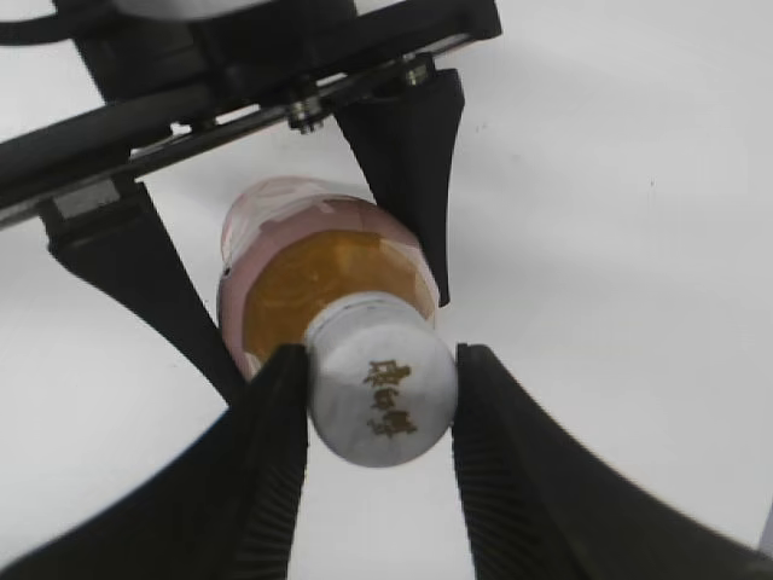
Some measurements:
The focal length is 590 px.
Input: Vertically in the frame, which direction is the white cap near (384, 387) from the bottle: down or up?
Output: down
Input: From what you can see, is the white cap near (384, 387) narrow enough to fit between fingers opened to 5 centimetres? Yes or no?
Output: Yes.
